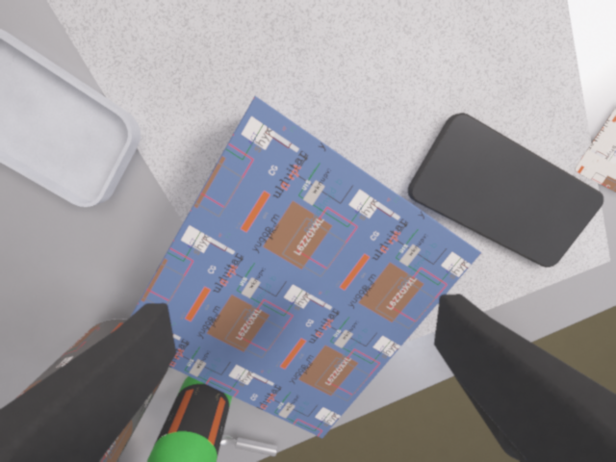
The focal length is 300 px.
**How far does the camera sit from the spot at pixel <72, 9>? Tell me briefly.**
Close to 7.5 inches.

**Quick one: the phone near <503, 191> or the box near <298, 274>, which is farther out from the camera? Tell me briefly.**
The phone is farther.

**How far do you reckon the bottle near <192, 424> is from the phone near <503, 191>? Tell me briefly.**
About 11.3 inches.

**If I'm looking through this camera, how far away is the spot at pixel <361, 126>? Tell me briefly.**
It's 8.5 inches away.

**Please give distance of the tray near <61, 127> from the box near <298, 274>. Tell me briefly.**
Somewhere around 7.5 inches.

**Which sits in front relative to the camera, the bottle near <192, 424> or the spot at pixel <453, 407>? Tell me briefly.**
The bottle near <192, 424> is closest.

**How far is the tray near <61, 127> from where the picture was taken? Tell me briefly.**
Roughly 8.1 inches.

